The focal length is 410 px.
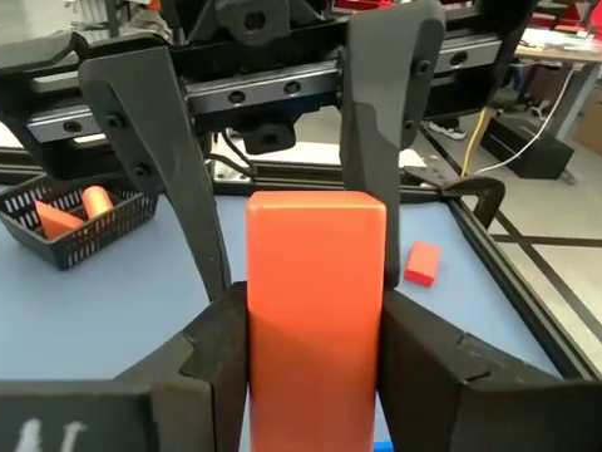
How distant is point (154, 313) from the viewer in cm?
36.3

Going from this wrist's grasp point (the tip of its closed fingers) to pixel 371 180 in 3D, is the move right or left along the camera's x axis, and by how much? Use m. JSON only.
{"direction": "right", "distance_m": 0.018}

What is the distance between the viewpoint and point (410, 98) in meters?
0.132

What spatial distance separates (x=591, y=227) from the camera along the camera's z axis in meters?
2.267

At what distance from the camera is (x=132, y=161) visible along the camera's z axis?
0.138 metres

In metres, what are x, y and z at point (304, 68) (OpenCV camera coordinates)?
(0.001, -0.054, 0.141)

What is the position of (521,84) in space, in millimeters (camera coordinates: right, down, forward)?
(1820, -1174, 3521)

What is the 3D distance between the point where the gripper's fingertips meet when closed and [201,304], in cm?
29.2

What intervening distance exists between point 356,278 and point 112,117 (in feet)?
0.304

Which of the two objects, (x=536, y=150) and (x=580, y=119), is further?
(x=580, y=119)

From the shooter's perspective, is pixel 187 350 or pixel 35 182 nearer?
pixel 187 350

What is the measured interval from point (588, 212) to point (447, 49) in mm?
2727

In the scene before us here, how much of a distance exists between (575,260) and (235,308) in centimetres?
231.0

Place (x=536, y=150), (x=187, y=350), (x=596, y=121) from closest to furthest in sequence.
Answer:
(x=187, y=350) < (x=536, y=150) < (x=596, y=121)

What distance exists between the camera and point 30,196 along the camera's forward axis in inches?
16.22

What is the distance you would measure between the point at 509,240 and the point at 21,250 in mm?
2112

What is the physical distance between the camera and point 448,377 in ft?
0.208

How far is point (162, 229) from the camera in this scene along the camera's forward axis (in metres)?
0.463

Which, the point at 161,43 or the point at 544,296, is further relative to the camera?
the point at 544,296

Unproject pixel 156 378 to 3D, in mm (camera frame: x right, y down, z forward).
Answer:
(-21, 22, 56)

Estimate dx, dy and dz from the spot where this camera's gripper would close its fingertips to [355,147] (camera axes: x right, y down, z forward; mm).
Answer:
(15, -42, 9)

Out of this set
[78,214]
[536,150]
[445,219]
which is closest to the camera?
[78,214]

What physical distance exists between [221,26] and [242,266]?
320 millimetres

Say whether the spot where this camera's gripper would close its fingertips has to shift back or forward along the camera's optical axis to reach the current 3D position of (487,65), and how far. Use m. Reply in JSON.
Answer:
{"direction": "forward", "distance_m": 0.047}

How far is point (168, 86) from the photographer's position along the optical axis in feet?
0.382

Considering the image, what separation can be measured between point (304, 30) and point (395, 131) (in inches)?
1.91

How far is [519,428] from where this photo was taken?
0.049 m
